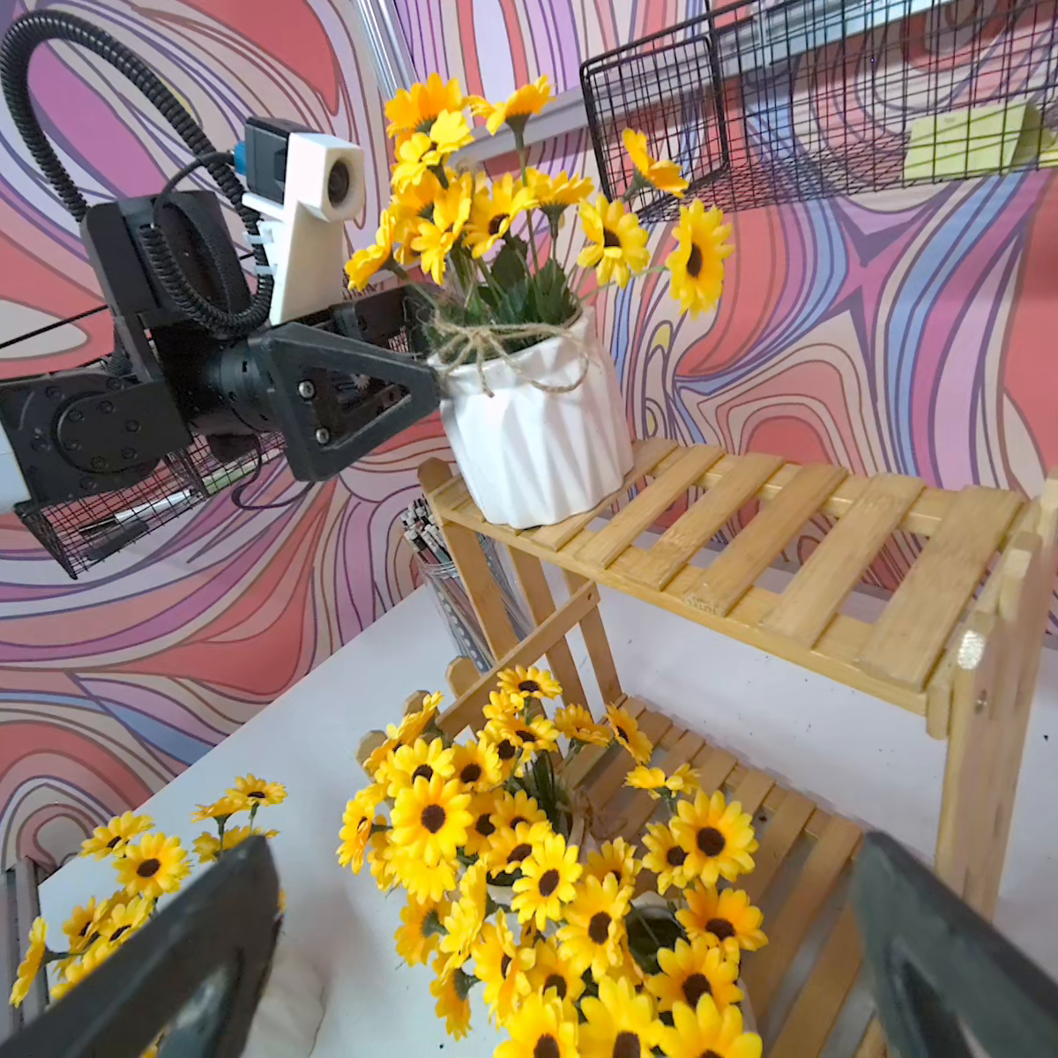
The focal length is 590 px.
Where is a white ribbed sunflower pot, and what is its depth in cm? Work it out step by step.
Location: (541, 450)
Opposite edges: (457, 465), (621, 398)
Span in pixels = sqrt((621 - 457)**2 + (465 - 398)**2) = 177 px
Real span ~ 8.8 cm
Depth = focal length * real span / span in pixels = 590 * 8.8 / 177 = 29.3 cm
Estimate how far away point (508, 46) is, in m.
0.619
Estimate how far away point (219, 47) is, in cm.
59.4
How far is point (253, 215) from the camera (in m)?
0.310
